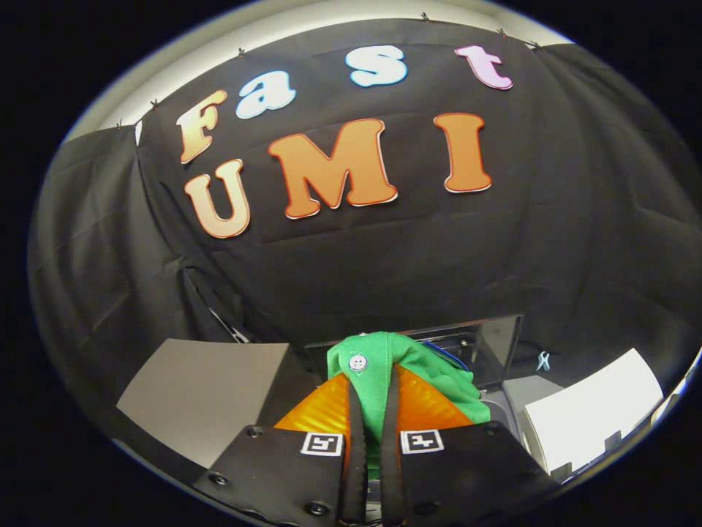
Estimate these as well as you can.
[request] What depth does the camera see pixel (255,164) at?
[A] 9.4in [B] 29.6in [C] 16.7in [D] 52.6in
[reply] [B] 29.6in
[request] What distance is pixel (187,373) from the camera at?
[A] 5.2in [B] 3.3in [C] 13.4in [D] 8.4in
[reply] [C] 13.4in
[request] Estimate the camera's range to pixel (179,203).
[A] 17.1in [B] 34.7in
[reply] [B] 34.7in
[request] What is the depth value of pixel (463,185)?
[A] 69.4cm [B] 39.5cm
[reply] [A] 69.4cm
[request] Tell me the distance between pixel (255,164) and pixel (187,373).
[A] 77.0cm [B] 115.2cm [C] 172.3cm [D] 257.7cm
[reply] [A] 77.0cm
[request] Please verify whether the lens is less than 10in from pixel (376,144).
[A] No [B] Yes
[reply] [A] No
